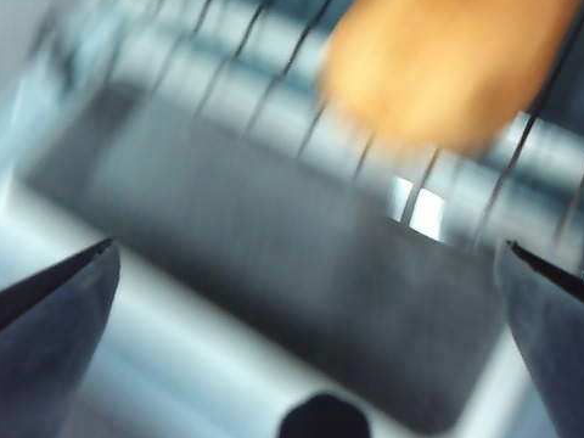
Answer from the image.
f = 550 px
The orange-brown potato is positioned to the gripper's right.
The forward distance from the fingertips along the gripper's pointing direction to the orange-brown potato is 3.7 cm.
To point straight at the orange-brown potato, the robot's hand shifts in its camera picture up.
